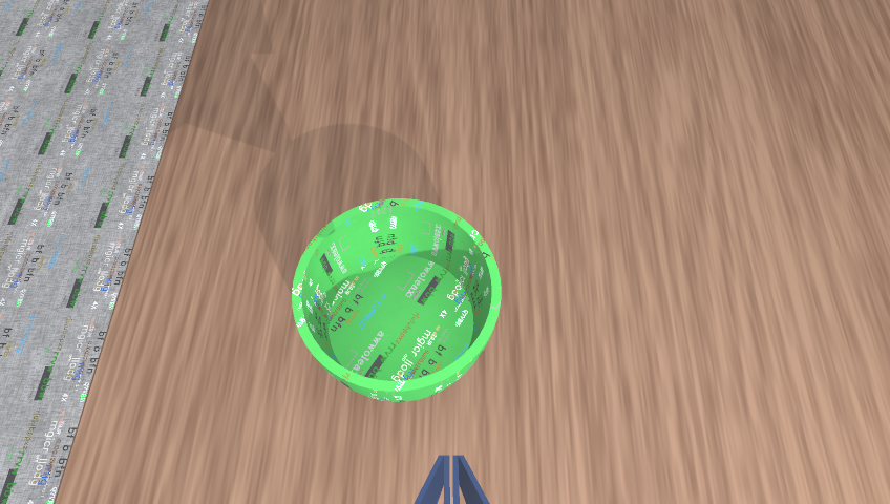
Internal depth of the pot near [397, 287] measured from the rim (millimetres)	47
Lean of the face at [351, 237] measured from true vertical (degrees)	5
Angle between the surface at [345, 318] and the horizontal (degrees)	0
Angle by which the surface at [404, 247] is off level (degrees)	79
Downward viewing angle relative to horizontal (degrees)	63
